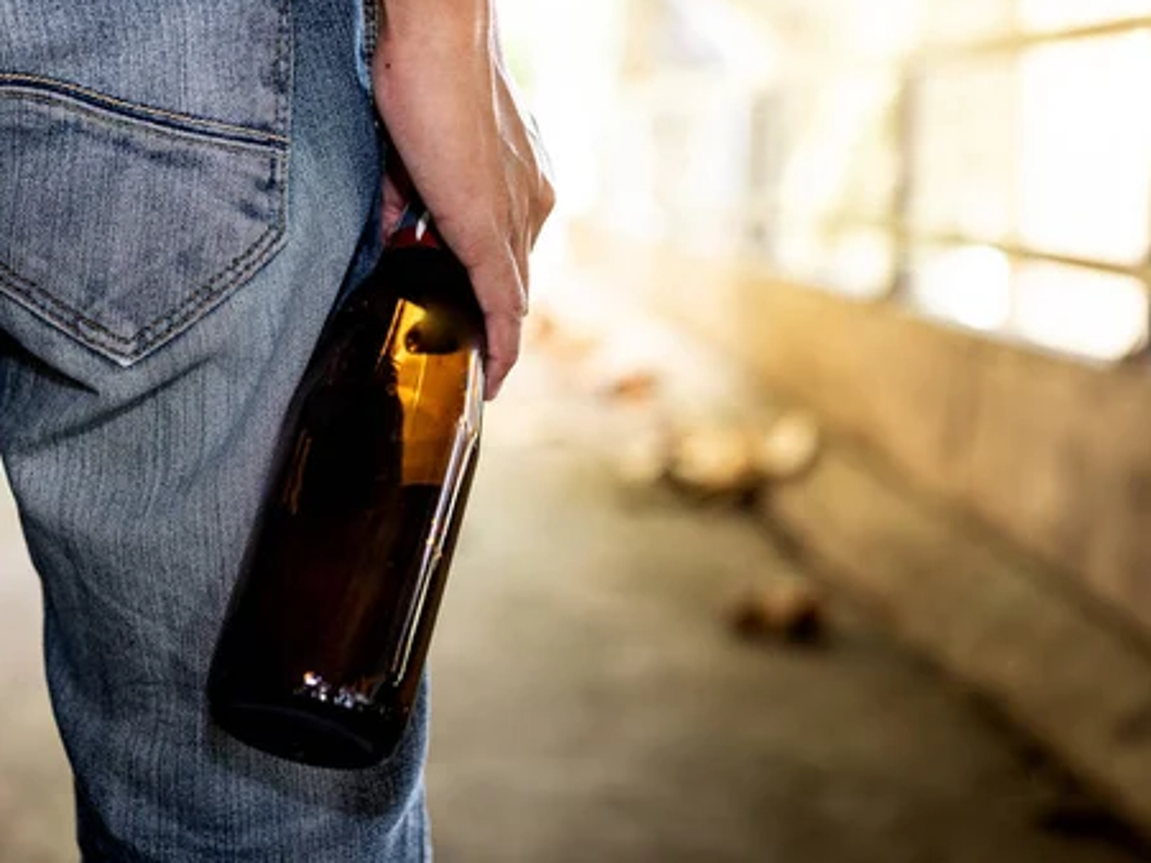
I'm about to grab the brown glass bottle seen at 358,517. How wide is it? ~7.0 centimetres.
